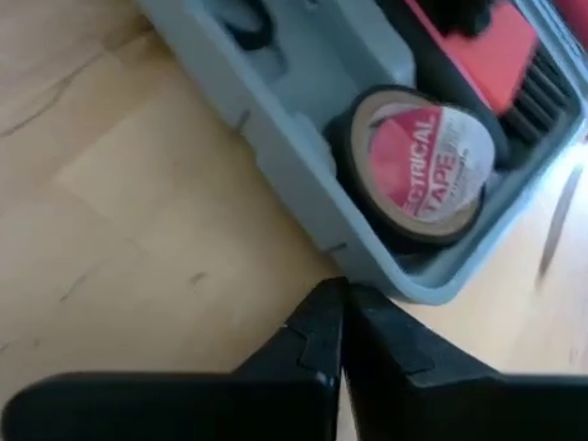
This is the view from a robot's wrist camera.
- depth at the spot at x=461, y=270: 3.9in.
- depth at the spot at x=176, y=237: 3.6in.
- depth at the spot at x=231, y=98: 3.6in.
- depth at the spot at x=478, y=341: 4.9in.
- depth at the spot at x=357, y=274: 3.8in.
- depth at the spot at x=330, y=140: 4.3in.
